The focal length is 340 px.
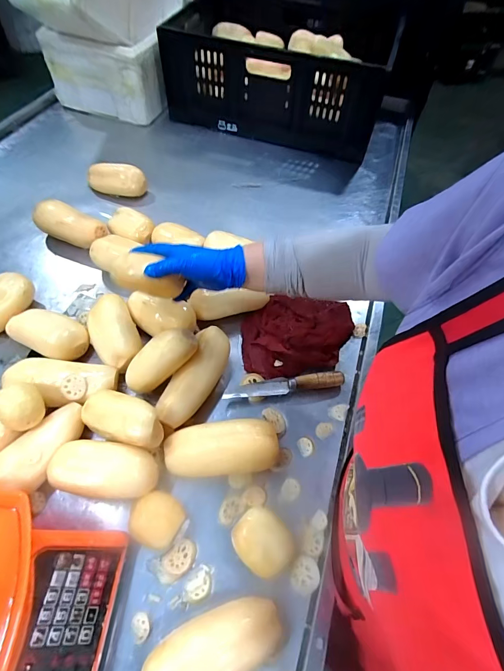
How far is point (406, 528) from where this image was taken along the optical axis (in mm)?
218

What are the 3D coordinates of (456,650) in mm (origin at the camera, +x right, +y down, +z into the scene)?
(105, 162, 175)

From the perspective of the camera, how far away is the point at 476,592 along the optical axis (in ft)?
0.577

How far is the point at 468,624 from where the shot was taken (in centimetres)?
17.4

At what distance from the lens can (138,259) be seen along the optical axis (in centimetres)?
50.0

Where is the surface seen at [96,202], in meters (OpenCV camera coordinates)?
(-0.382, -0.325, 0.838)

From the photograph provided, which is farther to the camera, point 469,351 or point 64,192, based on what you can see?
point 64,192

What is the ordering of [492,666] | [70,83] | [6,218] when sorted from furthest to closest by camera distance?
1. [70,83]
2. [6,218]
3. [492,666]

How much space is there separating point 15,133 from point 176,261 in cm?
91.8

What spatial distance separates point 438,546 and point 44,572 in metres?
0.405

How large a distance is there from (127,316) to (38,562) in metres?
0.349

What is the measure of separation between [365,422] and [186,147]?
95.4 centimetres

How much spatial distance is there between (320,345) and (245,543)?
0.328 metres

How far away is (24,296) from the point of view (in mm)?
615

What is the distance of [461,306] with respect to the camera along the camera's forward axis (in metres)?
0.228

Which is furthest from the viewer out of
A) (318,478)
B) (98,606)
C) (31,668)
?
(318,478)

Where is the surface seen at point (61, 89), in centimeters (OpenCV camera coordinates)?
(-58.8, -75.8, 105.3)

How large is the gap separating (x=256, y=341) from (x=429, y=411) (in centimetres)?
40.0

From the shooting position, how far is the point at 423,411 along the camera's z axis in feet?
0.761

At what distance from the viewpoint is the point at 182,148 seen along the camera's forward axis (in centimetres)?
96.3

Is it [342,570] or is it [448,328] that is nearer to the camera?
[448,328]

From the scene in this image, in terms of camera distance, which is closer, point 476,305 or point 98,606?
point 476,305

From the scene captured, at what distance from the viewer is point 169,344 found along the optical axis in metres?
0.502
